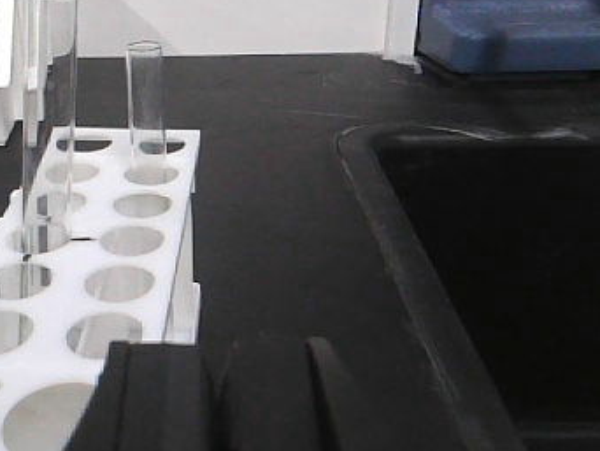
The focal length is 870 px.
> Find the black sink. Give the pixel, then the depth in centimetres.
x=530, y=288, 71.8 centimetres
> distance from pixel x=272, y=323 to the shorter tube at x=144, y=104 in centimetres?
14.1 centimetres
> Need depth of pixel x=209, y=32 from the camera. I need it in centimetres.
81.1 centimetres
